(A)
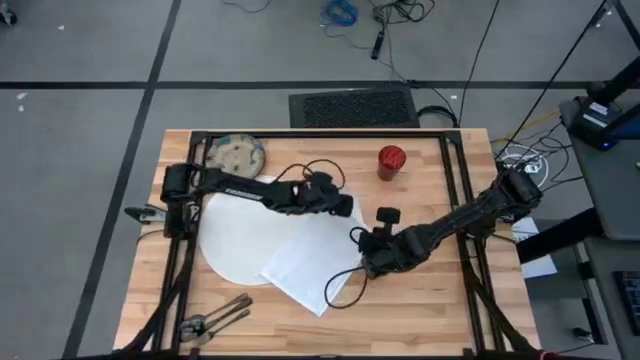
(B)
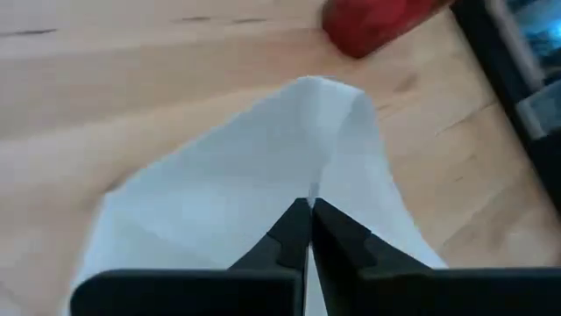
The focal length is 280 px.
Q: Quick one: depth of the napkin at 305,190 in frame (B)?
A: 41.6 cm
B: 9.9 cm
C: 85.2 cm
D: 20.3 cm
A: D
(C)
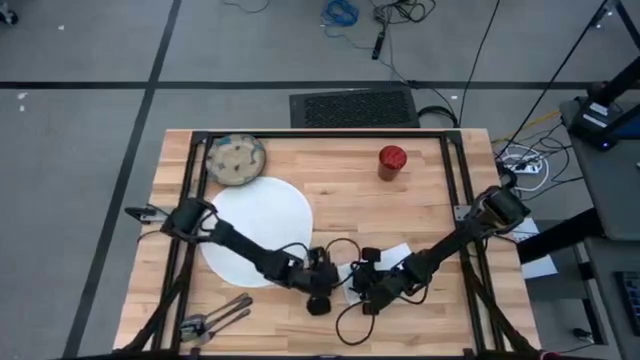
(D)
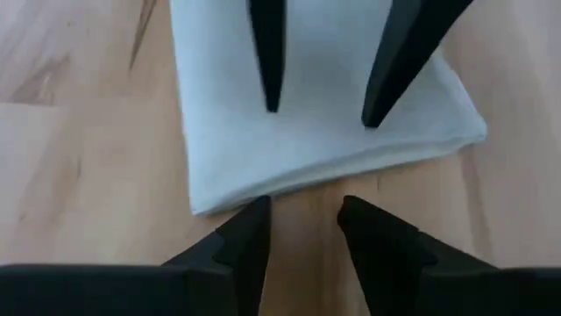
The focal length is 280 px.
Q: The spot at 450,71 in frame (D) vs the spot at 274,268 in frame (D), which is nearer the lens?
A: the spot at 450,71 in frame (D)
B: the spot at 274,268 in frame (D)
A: B
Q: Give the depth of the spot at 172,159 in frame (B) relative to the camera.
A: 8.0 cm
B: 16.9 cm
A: B
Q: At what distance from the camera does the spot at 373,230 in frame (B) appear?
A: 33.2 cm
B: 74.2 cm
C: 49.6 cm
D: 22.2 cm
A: D
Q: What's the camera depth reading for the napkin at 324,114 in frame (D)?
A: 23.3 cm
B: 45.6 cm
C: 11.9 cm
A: C
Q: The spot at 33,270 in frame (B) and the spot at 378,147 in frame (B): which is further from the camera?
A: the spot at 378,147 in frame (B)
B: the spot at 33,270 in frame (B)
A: A
